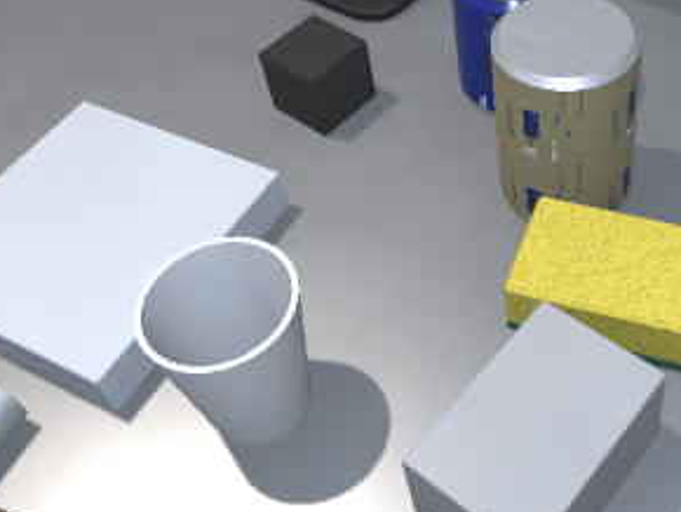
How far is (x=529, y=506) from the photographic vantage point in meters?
0.370

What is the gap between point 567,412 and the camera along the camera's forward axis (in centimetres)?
39.1

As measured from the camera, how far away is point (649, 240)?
45.6 cm

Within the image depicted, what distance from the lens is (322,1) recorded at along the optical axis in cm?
66.3

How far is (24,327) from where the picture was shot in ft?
1.644

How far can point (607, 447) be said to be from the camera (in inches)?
14.88

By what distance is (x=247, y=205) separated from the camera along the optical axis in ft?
1.725

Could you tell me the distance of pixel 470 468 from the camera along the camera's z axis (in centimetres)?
38.4

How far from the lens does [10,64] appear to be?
68.3cm
